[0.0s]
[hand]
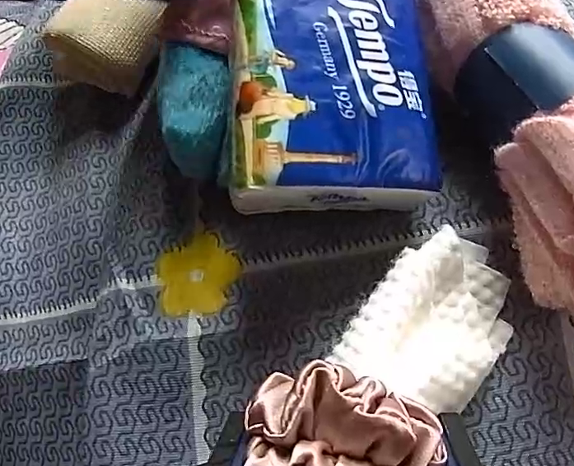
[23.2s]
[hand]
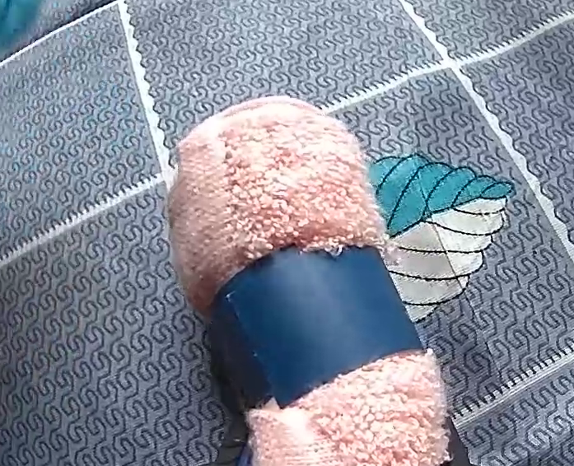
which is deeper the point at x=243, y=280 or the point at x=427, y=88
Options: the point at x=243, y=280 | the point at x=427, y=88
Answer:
the point at x=427, y=88
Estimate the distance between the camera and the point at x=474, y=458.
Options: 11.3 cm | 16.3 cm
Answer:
11.3 cm
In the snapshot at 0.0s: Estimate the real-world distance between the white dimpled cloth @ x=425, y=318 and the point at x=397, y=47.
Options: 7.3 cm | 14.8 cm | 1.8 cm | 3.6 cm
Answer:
7.3 cm
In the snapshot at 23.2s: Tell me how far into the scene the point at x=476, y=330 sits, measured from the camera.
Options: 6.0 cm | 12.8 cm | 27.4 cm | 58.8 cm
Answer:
12.8 cm
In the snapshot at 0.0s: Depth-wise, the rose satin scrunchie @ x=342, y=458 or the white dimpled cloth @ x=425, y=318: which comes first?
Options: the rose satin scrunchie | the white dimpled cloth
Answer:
the rose satin scrunchie
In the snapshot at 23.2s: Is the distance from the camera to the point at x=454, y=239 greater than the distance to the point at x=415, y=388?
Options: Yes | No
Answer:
Yes
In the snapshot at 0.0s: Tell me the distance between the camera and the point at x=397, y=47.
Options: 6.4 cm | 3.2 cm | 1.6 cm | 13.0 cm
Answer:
13.0 cm
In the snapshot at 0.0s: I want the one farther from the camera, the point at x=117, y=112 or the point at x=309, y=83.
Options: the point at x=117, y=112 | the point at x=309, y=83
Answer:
the point at x=117, y=112
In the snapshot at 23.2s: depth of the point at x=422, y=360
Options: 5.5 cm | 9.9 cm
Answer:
9.9 cm
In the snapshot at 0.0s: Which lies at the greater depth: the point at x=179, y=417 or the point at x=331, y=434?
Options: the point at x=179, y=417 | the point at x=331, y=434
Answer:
the point at x=179, y=417
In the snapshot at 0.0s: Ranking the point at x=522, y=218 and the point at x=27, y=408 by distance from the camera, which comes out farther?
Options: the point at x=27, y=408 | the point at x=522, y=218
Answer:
the point at x=27, y=408
